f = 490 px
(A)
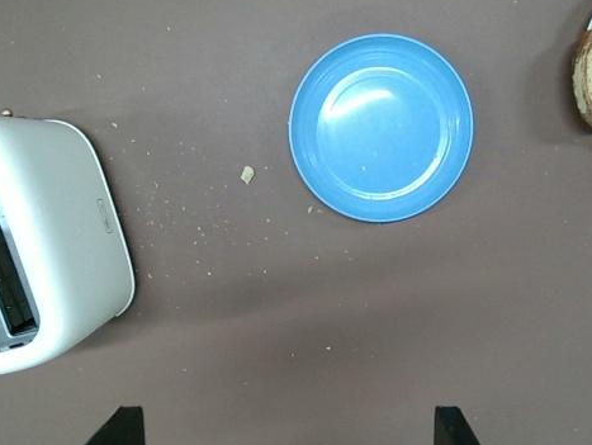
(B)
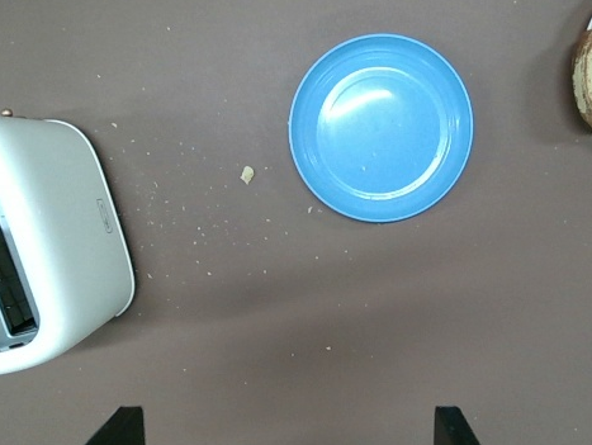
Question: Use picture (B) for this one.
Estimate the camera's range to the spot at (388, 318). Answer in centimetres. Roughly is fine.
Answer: 58

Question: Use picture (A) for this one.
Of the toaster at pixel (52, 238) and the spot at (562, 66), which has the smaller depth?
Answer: toaster at pixel (52, 238)

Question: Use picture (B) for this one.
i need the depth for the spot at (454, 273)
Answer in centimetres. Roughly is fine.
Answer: 56

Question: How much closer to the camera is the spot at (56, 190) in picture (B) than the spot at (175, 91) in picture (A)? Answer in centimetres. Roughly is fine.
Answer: 10

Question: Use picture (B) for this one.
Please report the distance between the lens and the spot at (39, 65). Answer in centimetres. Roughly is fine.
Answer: 55

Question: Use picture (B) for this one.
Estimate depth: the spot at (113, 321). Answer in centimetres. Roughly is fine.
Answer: 59

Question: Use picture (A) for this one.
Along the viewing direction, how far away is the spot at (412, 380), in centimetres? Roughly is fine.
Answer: 58

